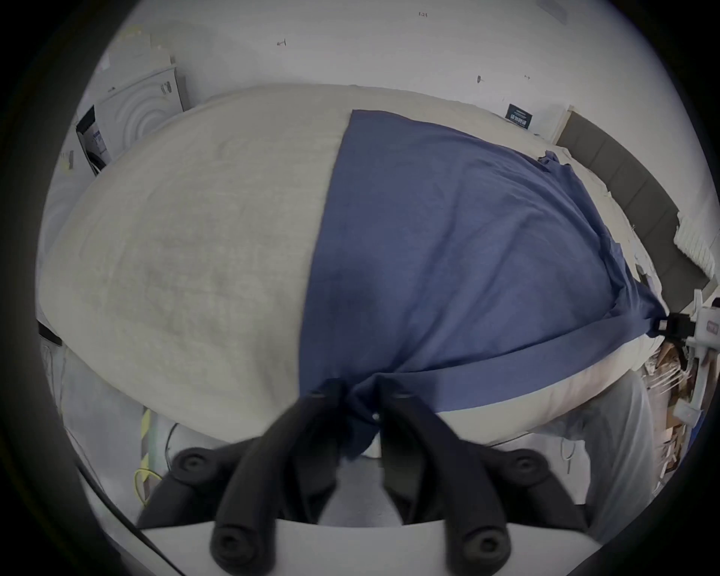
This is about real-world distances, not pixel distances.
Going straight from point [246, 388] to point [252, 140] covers 34.1 cm.
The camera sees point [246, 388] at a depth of 10.8 cm.
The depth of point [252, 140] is 25.1 cm.
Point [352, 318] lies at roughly 14.0 cm from the camera.
